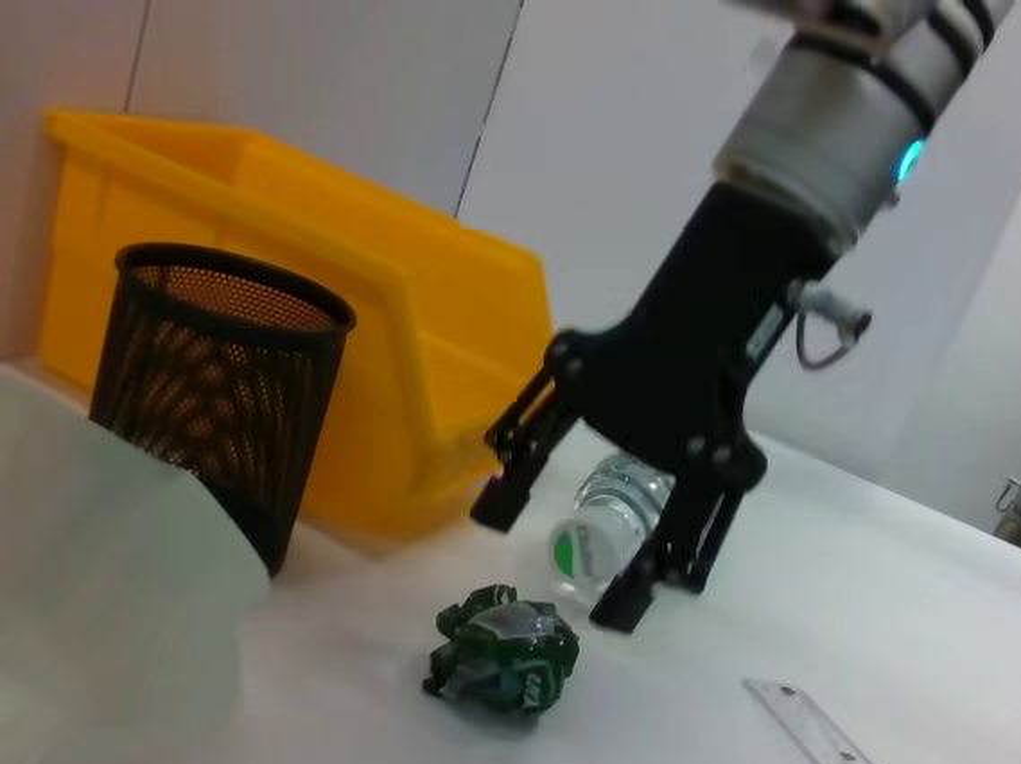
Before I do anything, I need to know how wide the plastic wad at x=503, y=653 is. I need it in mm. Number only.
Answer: 51
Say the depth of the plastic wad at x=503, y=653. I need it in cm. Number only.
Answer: 37.1
